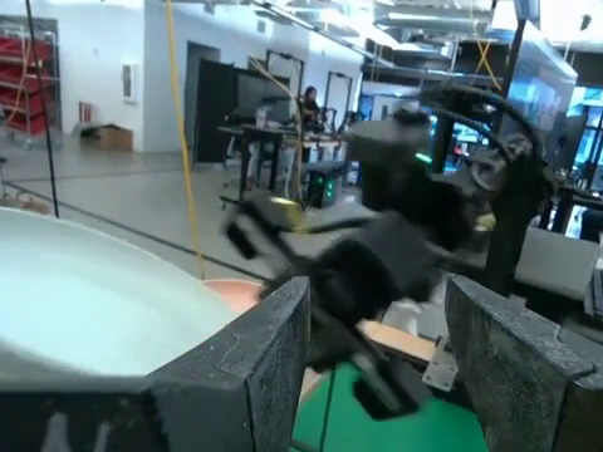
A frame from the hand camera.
How far is pixel (573, 254) from where the picture was taken? Round it.
Answer: Around 1.1 m.
What distance is there between pixel (67, 109) and pixel (123, 57)? Round it.
Answer: Around 1.2 m.
How far is pixel (564, 239) located from pixel (259, 401)? Round it.
Answer: Around 1.4 m.
between pixel (564, 239) and pixel (123, 57) which is further from camera
Answer: Pixel (123, 57).
camera to pixel (101, 103) distance pls
Round it.
Answer: Around 6.0 m.
Which lies at the greater depth: pixel (259, 401) or pixel (67, 109)?
Answer: Pixel (67, 109).
What's the z-distance of pixel (205, 209) from the camera? Round it.
Answer: Around 4.3 m.
